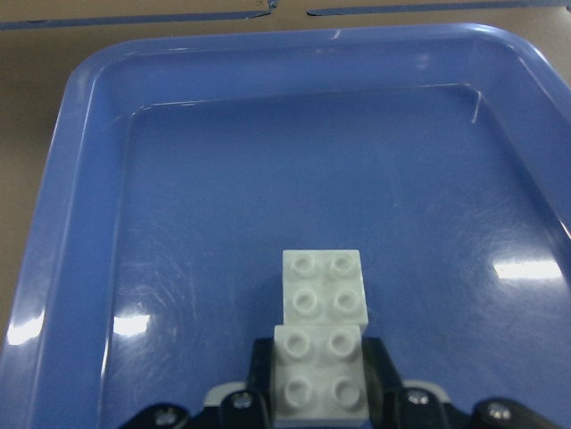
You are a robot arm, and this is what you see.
(1) Report the depth value at the surface at (266, 206). Round it.
Solution: 21 cm
(2) At what distance from the camera does the blue tray near (89, 178) appear? Round it.
Solution: 19 cm
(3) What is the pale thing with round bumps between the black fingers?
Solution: A toy building brick
(4) Find the real distance, not the image one, between the surface at (288, 45) and the blue tray near (89, 178). Round it.
Solution: 13 cm
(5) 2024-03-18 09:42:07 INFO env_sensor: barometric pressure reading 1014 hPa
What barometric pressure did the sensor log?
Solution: The sensor logged a barometric pressure of 1014 hPa.
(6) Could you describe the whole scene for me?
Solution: A blue tray with raised sides and rounded corners fills most of the view, resting on a brownish surface. Near the bottom, black gripper fingers hold a whitish toy brick with round studs, and a second similar brick appears just beyond it. Bright light reflects off the tray's shiny surface.
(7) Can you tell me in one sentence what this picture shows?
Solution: A robot gripper is holding a pale studded toy brick above a blue tray, with another pale brick right next to it.
